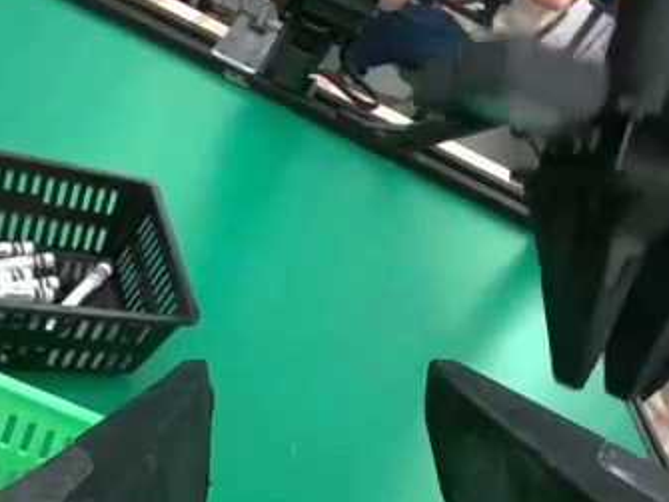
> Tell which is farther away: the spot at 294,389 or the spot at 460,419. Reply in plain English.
As for the spot at 294,389 and the spot at 460,419, the farther away is the spot at 294,389.
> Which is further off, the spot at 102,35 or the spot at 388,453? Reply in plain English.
From the camera's viewpoint, the farther of the spot at 102,35 and the spot at 388,453 is the spot at 102,35.
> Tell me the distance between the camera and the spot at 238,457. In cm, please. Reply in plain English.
The z-distance from the camera to the spot at 238,457 is 30.9 cm.
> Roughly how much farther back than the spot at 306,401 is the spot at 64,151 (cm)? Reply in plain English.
The extra depth of the spot at 64,151 over the spot at 306,401 is 6.8 cm.
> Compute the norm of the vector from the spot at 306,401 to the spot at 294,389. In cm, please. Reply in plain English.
A string stretched from the spot at 306,401 to the spot at 294,389 would measure 1.0 cm.
